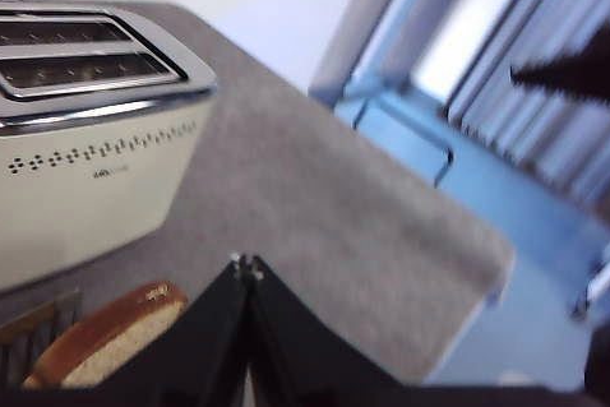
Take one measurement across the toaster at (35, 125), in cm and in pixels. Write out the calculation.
Real size ≈ 22.5 cm
Edges: (35, 3), (35, 278)
Size in the image = 278 − 3 = 275 px
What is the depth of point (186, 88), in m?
0.47
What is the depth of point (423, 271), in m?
0.71
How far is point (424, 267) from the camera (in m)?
0.72
